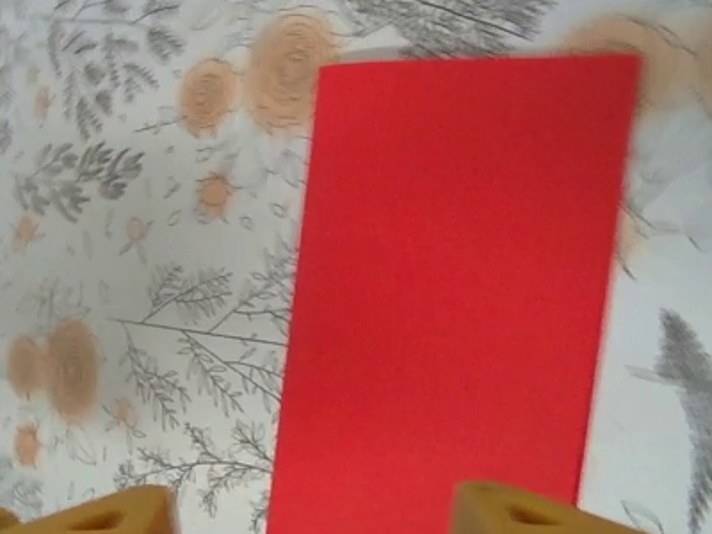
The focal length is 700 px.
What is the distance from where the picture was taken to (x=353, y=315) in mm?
219

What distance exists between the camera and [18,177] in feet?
1.131

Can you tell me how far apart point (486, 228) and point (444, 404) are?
51 millimetres

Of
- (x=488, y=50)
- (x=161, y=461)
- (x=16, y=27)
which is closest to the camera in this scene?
(x=488, y=50)

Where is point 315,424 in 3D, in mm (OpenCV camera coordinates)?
(-13, 51, 227)

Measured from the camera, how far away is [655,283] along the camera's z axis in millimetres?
168

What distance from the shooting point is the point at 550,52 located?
184mm

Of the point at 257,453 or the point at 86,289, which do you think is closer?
the point at 257,453

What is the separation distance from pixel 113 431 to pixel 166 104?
139 millimetres

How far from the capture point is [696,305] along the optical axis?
163mm

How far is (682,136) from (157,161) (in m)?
0.192

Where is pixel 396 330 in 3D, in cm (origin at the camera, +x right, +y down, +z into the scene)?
(1.2, 1.9, 21.0)

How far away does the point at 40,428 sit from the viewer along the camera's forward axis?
0.328 metres

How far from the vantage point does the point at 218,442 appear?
0.254m

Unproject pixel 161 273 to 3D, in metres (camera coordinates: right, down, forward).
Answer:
(-0.078, 0.002, 0.275)

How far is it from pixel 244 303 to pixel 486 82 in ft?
0.368

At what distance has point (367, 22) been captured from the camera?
0.218 m

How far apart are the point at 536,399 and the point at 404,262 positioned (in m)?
0.054

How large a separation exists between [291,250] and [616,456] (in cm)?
11.7

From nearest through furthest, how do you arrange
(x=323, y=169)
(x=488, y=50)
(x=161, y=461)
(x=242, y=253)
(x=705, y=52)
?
(x=705, y=52) < (x=488, y=50) < (x=323, y=169) < (x=242, y=253) < (x=161, y=461)

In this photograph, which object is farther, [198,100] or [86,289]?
[86,289]

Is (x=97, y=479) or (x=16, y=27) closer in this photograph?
(x=97, y=479)

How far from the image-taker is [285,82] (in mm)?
238
